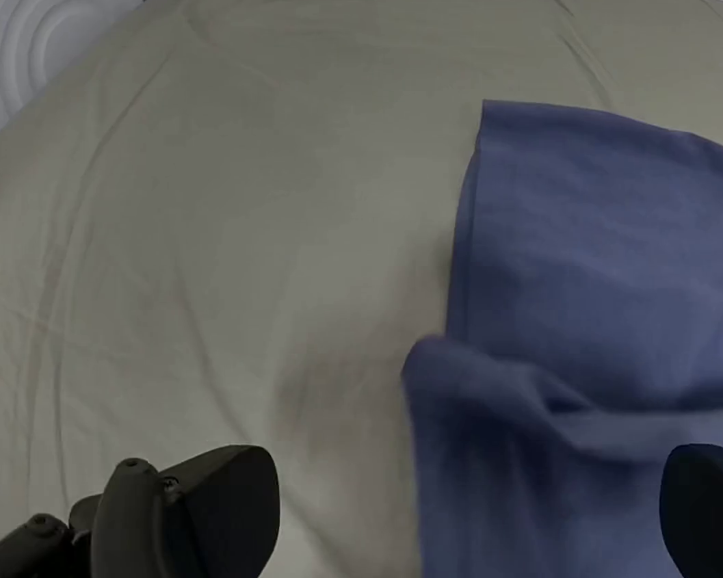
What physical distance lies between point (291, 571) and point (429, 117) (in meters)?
0.239

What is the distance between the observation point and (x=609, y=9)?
0.983 feet

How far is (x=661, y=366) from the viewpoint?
0.124 m

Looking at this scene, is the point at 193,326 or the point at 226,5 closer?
the point at 193,326

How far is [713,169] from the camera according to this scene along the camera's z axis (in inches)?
6.35

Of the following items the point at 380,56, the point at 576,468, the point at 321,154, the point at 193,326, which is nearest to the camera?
the point at 576,468

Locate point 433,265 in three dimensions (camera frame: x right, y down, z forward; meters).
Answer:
(0.031, -0.011, 0.169)

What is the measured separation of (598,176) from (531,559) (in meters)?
0.185

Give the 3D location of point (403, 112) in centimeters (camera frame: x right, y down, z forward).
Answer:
(2.2, -10.9, 22.5)

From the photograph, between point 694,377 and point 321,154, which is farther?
point 321,154

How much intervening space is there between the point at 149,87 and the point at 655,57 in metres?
0.479

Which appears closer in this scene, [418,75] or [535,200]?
[535,200]

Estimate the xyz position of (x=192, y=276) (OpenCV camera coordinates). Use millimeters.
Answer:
(-88, -6, 193)

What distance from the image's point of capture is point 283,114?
24.6 centimetres

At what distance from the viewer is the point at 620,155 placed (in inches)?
6.95

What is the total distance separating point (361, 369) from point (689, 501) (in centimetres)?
12.1

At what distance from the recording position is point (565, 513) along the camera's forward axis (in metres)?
0.112

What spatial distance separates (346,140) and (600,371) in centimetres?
18.3

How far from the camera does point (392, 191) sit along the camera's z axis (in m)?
0.195

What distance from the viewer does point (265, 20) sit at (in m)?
0.352

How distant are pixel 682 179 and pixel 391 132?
6.96 inches

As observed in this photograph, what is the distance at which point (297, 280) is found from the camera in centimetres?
17.9

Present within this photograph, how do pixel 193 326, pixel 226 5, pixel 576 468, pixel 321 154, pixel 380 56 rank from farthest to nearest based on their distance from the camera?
pixel 226 5 > pixel 380 56 > pixel 321 154 > pixel 193 326 > pixel 576 468
